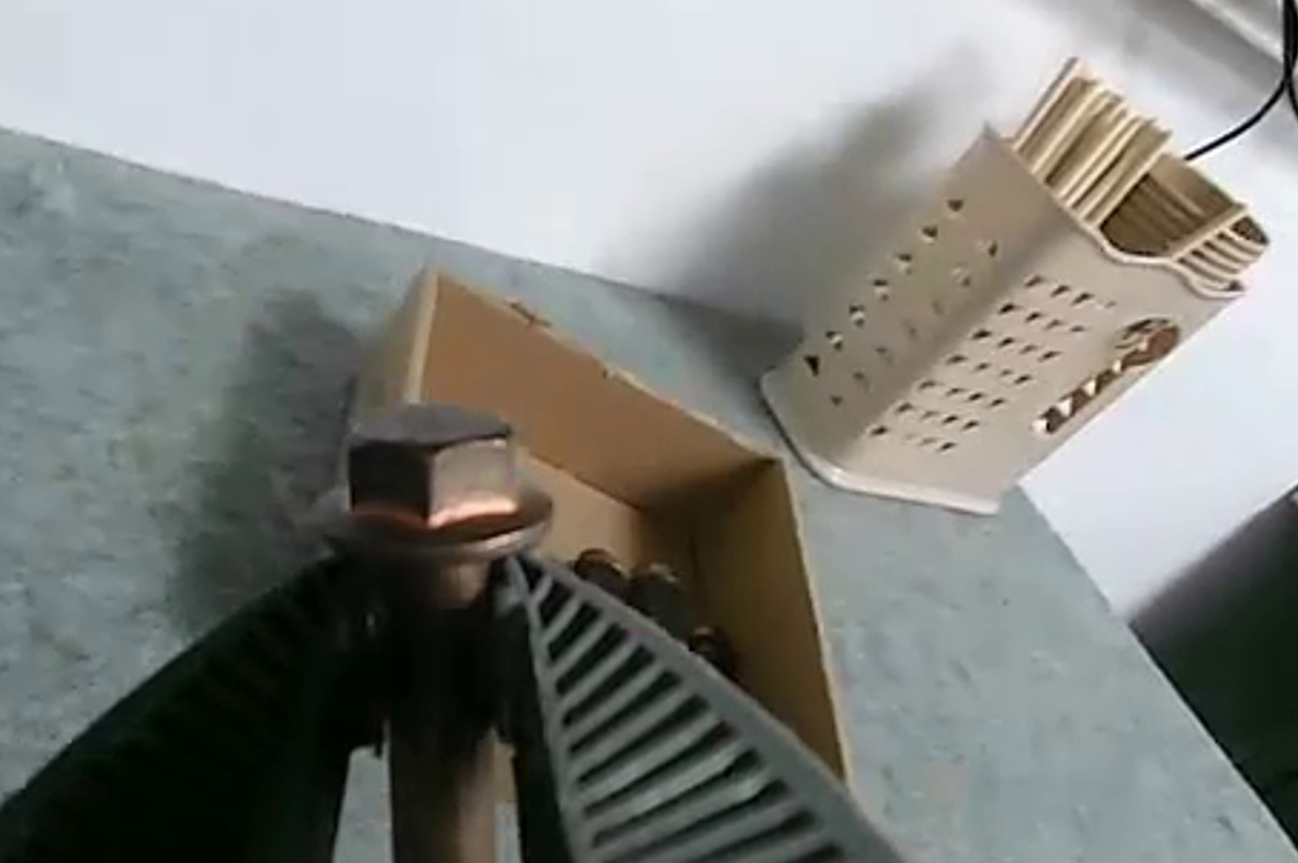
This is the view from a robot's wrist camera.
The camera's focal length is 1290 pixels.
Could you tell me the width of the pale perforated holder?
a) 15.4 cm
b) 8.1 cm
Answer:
a)
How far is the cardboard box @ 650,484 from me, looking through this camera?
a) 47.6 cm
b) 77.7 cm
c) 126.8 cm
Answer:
a)
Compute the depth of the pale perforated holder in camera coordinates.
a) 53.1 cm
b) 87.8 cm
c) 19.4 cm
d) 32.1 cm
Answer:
a)
